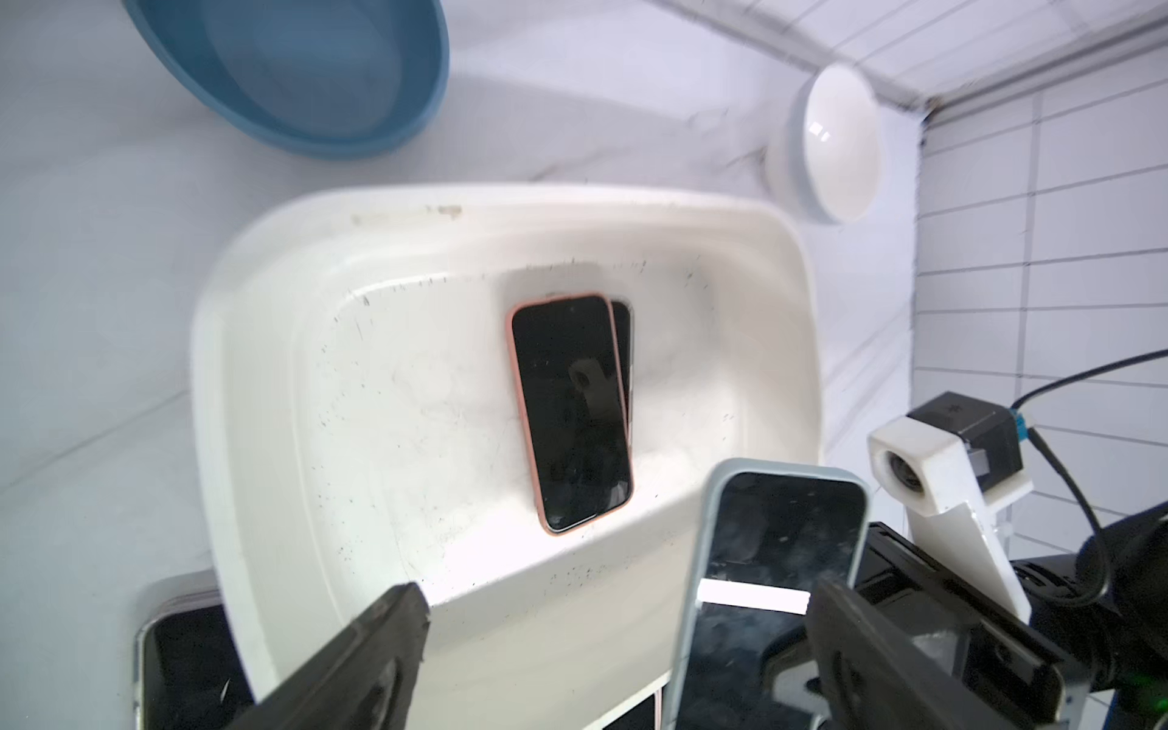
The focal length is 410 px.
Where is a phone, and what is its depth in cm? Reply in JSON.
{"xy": [561, 333], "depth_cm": 27.0}
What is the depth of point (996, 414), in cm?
15.5
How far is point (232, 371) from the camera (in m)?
0.152
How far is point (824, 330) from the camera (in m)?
0.457
